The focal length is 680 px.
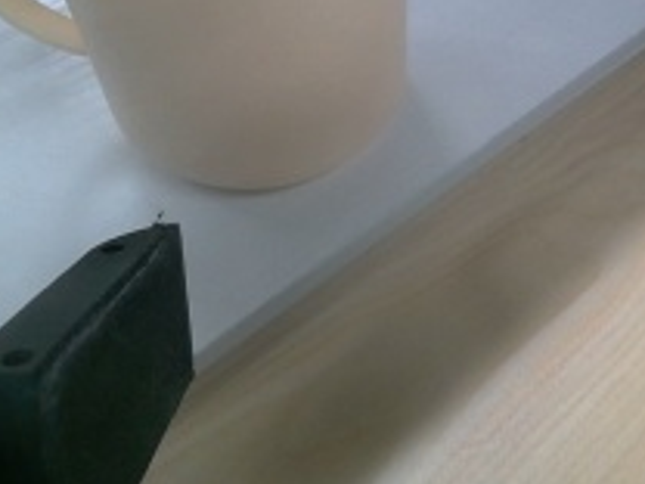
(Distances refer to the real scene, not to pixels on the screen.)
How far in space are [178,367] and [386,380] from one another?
3.38 inches

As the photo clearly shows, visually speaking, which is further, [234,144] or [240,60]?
[234,144]

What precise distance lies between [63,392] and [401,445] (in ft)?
0.363

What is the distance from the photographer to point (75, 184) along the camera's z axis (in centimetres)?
19.2

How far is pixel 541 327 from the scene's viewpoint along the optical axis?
0.582ft

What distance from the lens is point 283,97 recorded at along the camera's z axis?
0.519ft

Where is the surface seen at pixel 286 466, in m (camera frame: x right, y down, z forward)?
(-0.008, 0.053, 0.164)

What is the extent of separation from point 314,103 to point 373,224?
0.036 metres

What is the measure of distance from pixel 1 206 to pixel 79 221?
23mm

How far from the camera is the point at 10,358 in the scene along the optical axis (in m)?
0.070

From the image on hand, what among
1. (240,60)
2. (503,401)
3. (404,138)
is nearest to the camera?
(240,60)

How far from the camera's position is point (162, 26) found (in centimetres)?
14.1

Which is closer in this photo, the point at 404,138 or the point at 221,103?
the point at 221,103

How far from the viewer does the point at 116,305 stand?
8.0 centimetres

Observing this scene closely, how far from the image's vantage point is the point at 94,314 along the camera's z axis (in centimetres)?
7.7

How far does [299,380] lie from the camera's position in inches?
6.87

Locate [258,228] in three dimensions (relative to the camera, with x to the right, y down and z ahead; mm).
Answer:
(-16, -4, 180)

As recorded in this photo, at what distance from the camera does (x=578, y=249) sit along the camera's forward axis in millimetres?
189

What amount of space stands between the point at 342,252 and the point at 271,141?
0.034 meters

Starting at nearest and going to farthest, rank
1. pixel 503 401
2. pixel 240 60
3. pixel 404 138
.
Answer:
pixel 240 60
pixel 503 401
pixel 404 138

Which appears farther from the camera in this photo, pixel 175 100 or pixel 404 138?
pixel 404 138

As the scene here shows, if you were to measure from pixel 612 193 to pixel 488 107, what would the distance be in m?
0.047

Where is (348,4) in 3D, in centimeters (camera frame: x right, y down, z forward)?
(0.6, -5.2, 14.6)
